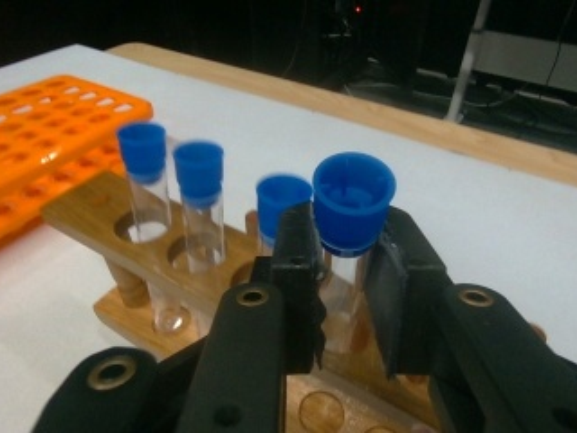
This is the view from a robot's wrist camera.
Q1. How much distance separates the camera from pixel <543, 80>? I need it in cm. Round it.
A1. 141 cm

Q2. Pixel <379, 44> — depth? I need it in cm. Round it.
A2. 193 cm

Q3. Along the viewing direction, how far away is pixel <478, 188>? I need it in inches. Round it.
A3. 12 in

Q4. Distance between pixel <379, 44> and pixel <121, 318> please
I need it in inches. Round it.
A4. 80 in

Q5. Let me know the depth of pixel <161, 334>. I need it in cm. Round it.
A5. 20 cm

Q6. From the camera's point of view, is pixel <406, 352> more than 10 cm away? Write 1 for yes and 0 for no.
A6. 0

